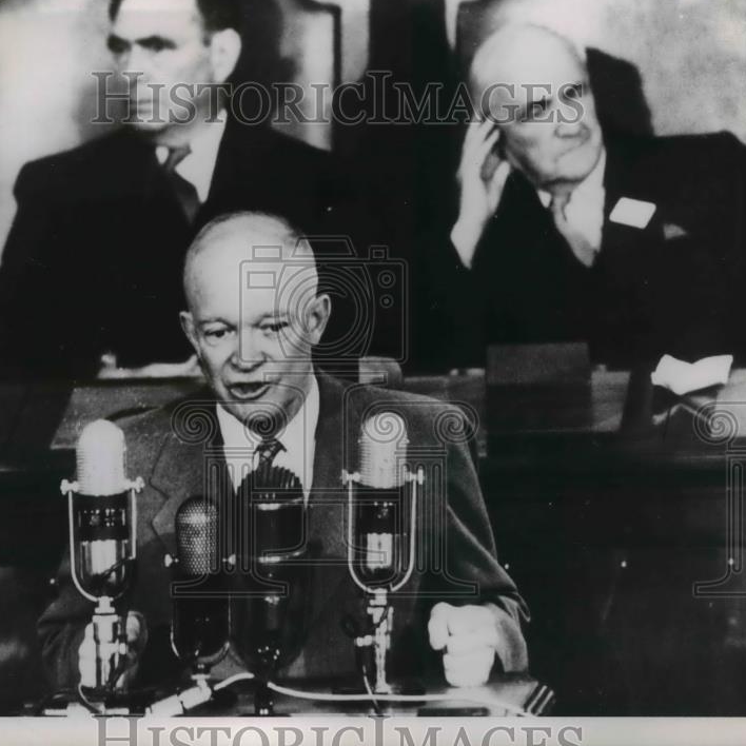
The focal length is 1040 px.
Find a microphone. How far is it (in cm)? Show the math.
Pixel: (380, 531)
Opposite edges: (376, 691), (385, 411)
Span in the image = √((385 − 376)² + (691 − 411)²) = 280 px
Actual span ≈ 30.1 cm
Depth = focal length × actual span / span in the image = 1040 × 30.1 / 280 = 111.8 cm
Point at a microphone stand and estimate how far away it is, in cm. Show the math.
Pixel: (380, 593)
Opposite edges: (378, 692), (406, 467)
Span in the image = √((406 − 378)² + (692 − 467)²) = 227 px
Actual span ≈ 24.4 cm
Depth = focal length × actual span / span in the image = 1040 × 24.4 / 227 = 111.8 cm
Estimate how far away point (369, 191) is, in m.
1.110
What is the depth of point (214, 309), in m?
1.112
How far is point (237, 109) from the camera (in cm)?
112.1
